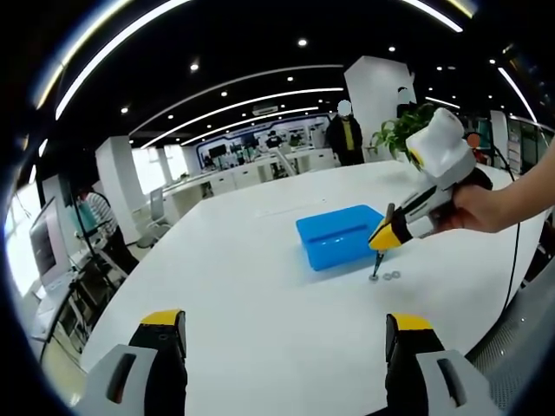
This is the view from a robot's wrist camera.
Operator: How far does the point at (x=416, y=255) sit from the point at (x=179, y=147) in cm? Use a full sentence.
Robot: Taking depth into account, the point at (x=179, y=147) and the point at (x=416, y=255) are 644.7 centimetres apart.
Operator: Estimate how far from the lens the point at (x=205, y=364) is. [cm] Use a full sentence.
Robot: In this image, the depth of the point at (x=205, y=364) is roughly 17.4 centimetres.
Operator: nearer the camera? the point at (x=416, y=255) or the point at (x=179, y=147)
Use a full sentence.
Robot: Between the point at (x=416, y=255) and the point at (x=179, y=147), the lens is nearest to the point at (x=416, y=255).
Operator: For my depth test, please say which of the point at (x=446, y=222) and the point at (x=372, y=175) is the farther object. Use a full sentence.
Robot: Of the pair the point at (x=446, y=222) and the point at (x=372, y=175), the one farther out is the point at (x=372, y=175).
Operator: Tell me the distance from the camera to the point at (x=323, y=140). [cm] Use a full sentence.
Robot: The distance between the camera and the point at (x=323, y=140) comes out to 293.7 centimetres.
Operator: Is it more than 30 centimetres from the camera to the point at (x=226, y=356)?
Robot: No
